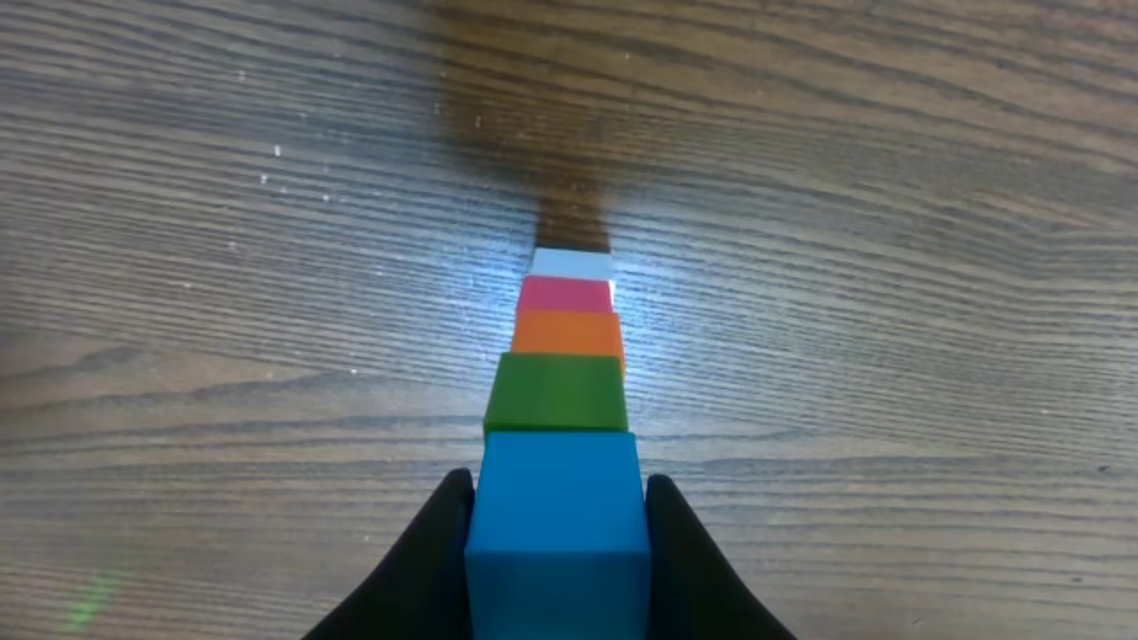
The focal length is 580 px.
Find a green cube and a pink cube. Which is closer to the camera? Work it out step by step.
Green cube: at (559, 392), depth ≈ 10.6 cm
Pink cube: at (552, 294), depth ≈ 16.1 cm
Comparison: 10.6 < 16.1
Answer: green cube
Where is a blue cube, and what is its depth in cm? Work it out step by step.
Pixel: (559, 559)
Edge pixels: (470, 536), (648, 536)
Size in pixels = 648 - 470 = 178 px
Physical size ≈ 2.4 cm
Distance = focal length × physical size / size in pixels = 580 × 2.4 / 178 = 7.8 cm
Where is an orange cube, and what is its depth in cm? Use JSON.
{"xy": [571, 331], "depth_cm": 13.7}
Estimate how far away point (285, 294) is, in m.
0.207
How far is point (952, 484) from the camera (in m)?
0.238
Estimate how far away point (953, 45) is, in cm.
17.2
